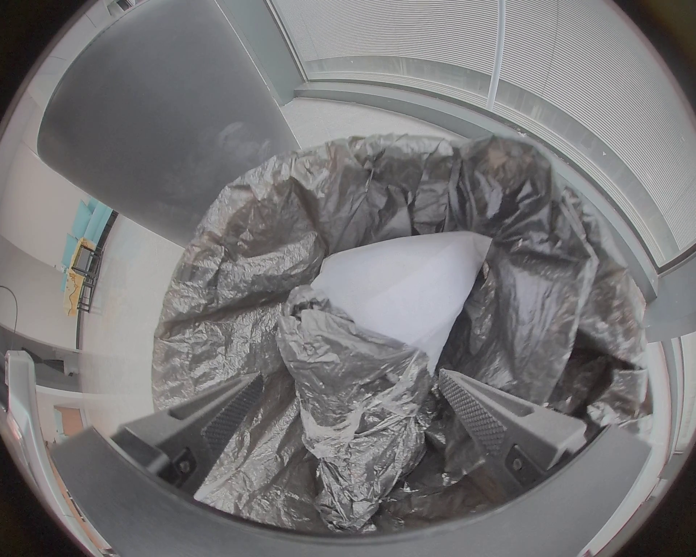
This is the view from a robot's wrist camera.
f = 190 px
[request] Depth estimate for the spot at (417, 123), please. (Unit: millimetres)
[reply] I'd say 387 millimetres.
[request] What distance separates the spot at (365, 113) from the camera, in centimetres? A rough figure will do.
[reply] It's roughly 45 centimetres from the lens.
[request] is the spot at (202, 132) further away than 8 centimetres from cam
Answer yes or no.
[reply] yes
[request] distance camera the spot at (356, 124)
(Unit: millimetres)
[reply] Its depth is about 441 millimetres.
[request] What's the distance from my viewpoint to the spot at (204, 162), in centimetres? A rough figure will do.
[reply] About 16 centimetres from the camera.
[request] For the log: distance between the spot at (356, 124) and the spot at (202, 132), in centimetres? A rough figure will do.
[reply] I'd say 45 centimetres.
